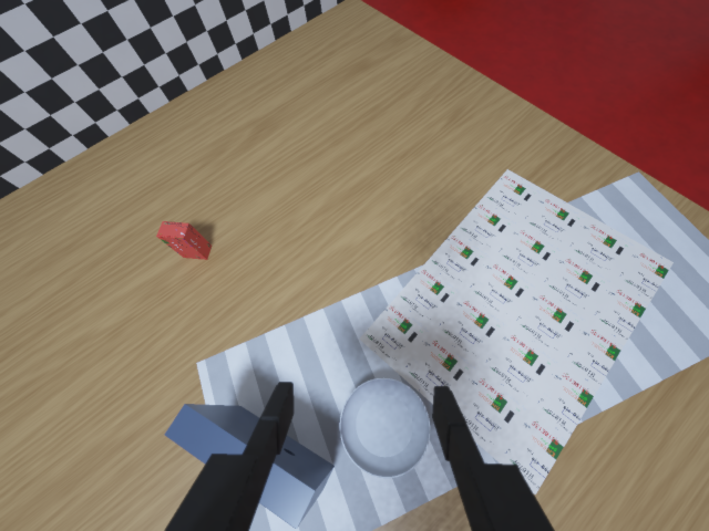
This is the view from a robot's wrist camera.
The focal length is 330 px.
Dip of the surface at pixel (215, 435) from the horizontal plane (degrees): 0
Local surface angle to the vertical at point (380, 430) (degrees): 90
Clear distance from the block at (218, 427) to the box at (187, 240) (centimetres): 18.0
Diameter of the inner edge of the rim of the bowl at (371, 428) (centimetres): 8.1
